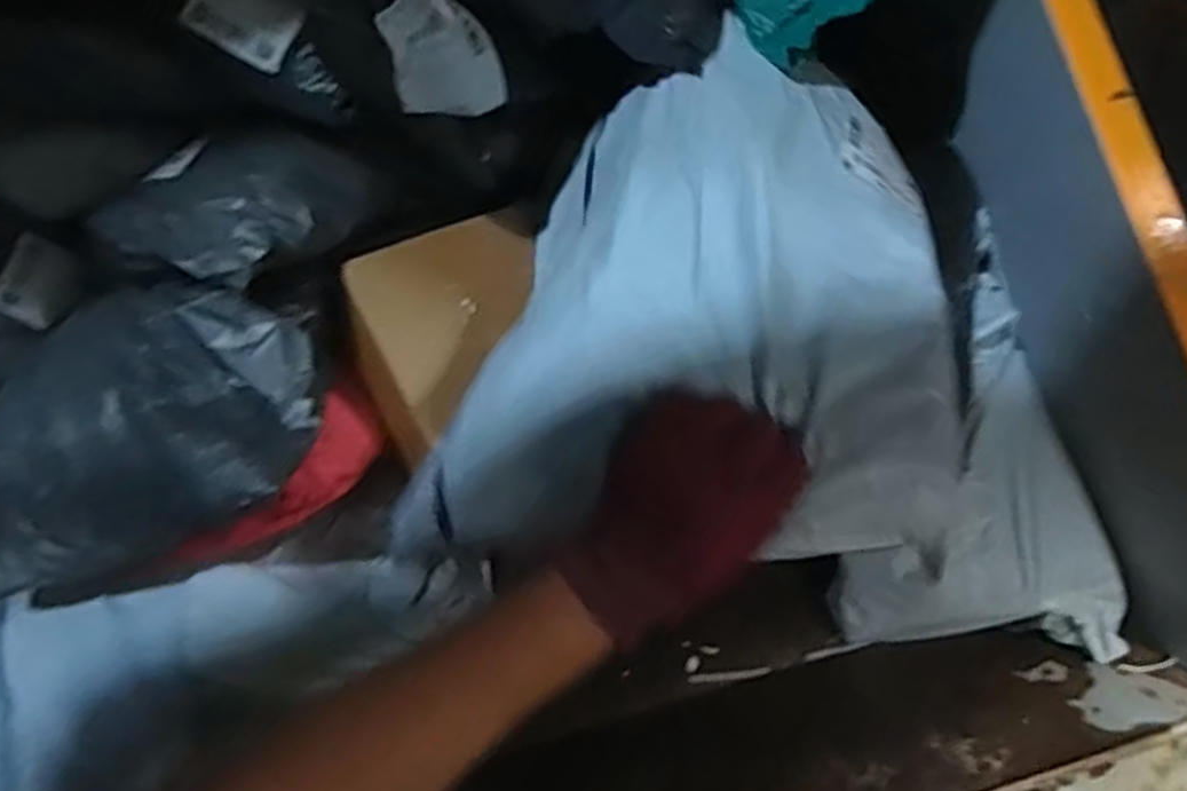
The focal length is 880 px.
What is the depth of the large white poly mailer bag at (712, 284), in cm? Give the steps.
Endpoints: (415, 472), (964, 468)
Real size: about 34.5 cm
Size in pixels = sqrt((964 - 415)^2 + (472 - 468)^2) = 549 px
Distance = focal length * real size / size in pixels = 880 * 34.5 / 549 = 55.3 cm
